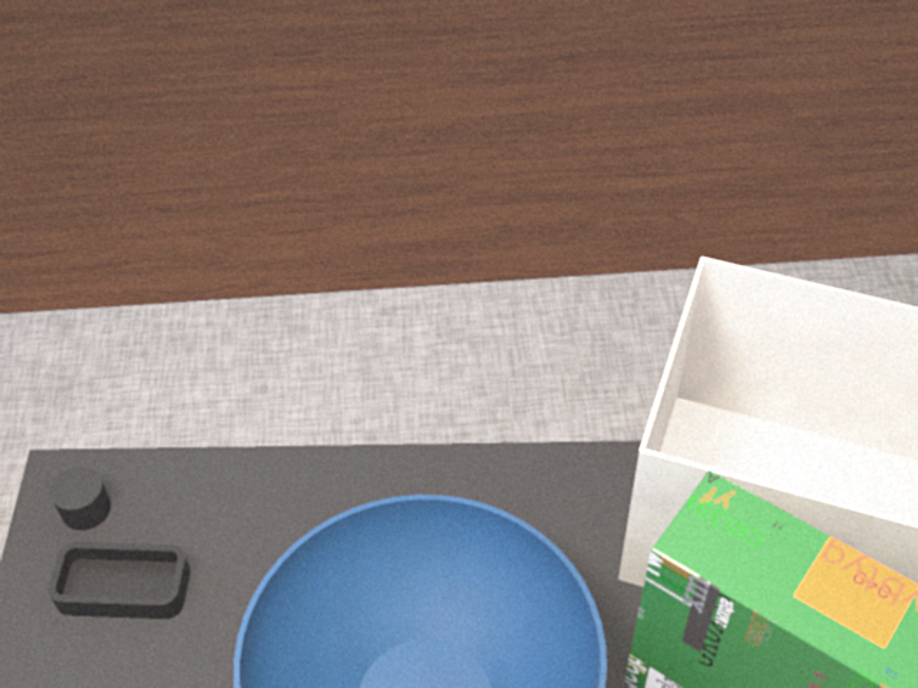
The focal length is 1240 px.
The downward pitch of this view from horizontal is 50 deg.
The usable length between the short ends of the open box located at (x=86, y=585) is 6.5 cm.
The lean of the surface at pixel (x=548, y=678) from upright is 49 deg.
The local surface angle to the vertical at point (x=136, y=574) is 90 deg.
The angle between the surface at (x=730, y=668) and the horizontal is 90 deg.
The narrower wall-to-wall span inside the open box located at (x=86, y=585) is 3.0 cm.
